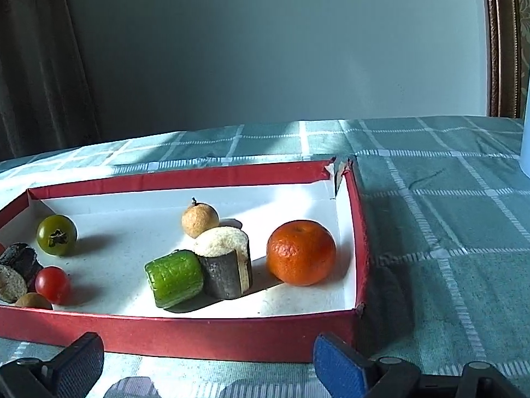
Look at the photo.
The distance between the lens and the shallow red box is 20 cm.
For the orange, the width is 4 cm.
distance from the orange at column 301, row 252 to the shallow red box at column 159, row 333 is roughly 9 cm
